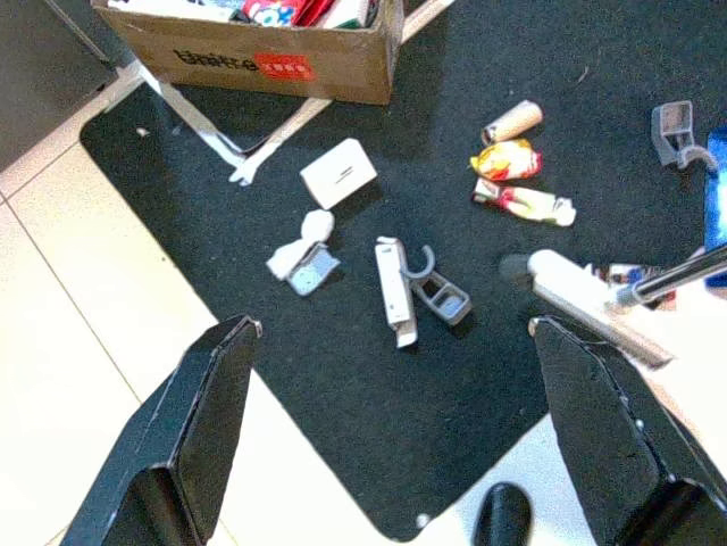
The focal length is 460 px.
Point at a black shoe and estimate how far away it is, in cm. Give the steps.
Pixel: (503, 523)
Edges: (481, 512), (529, 521)
Span in the image = √((529 - 481)² + (521 - 512)²) = 49 px
Real span ≈ 6.6 cm
Distance from the camera = focal length · real span / span in the image = 460 · 6.6 / 49 = 62.0 cm
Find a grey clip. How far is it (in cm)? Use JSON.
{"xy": [673, 131], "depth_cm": 70.4}
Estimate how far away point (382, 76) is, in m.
0.732
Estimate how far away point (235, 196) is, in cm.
80.6
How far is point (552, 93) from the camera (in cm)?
76.9
